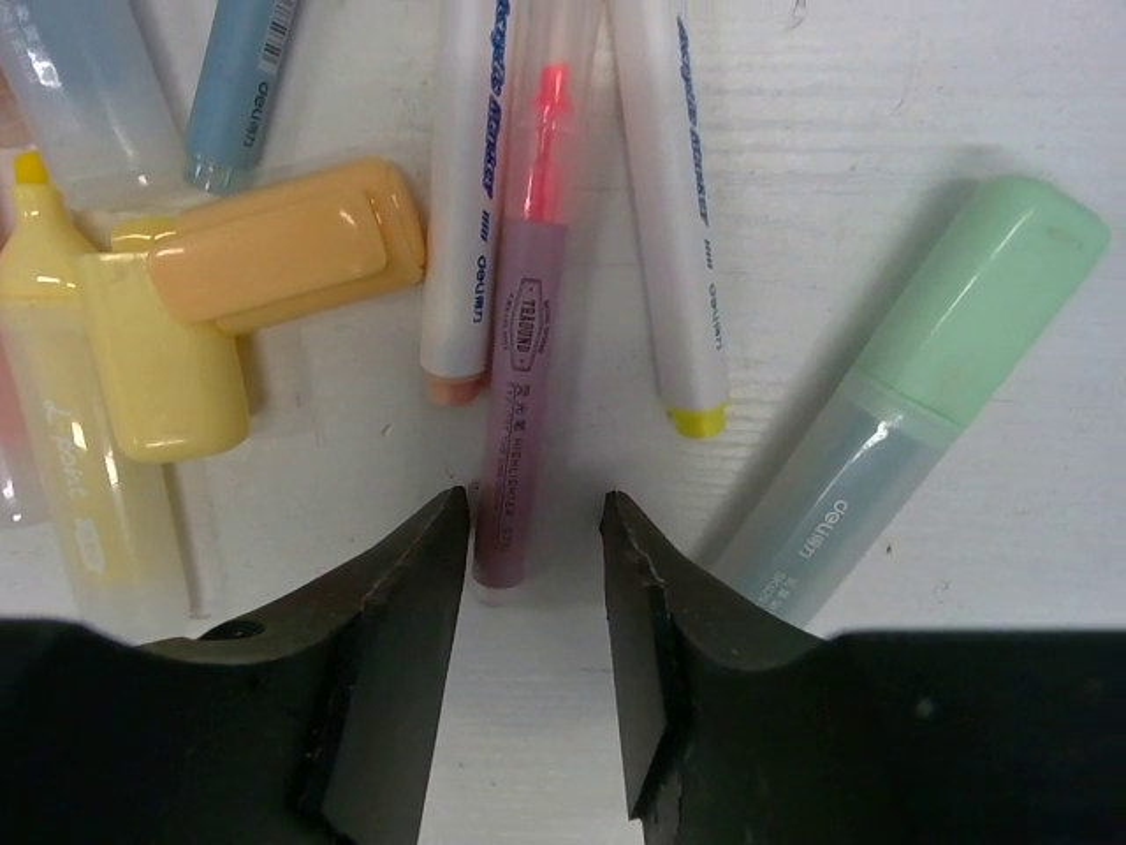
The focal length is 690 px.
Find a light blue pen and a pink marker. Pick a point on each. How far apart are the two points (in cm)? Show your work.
Light blue pen: at (236, 92), depth ≈ 11.9 cm
Pink marker: at (556, 53), depth ≈ 11.8 cm
Difference across the image ≈ 5.6 cm
Depth difference = 11.9 − 11.8 = 0.1 cm
Straight-line distance = √(difference across the image² + depth difference²) = √(5.6² + 0.1²) = 5.6 cm
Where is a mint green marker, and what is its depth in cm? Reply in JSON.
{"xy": [1017, 250], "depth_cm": 11.5}
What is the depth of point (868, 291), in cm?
13.1
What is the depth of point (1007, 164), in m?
0.12
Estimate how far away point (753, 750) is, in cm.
4.6
